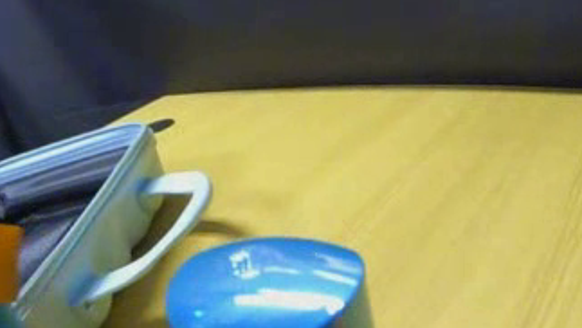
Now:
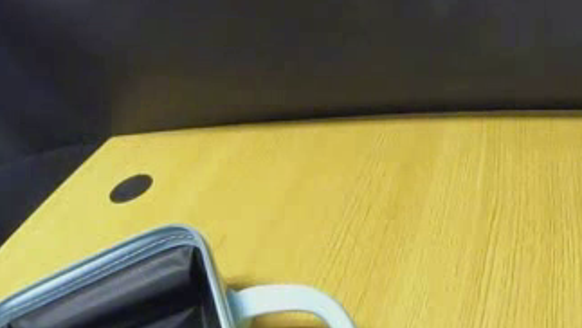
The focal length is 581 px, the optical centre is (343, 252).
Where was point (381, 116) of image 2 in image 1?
[382, 82]
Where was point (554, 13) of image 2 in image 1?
out of view
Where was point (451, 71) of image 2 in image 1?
[438, 37]
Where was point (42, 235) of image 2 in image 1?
hidden
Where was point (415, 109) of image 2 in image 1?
[409, 75]
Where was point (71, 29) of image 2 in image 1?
out of view
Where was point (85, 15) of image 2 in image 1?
out of view
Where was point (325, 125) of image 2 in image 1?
[332, 88]
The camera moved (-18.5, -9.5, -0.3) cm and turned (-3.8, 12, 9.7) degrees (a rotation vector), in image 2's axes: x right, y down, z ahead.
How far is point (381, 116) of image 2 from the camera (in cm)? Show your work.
Same point in image 1: (382, 82)
Lens distortion: too large to triangulate
Depth ≈ 67.4 cm
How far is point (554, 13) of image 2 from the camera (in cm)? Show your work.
Same point in image 1: out of view, so can't triangulate
Depth ≈ 50.9 cm
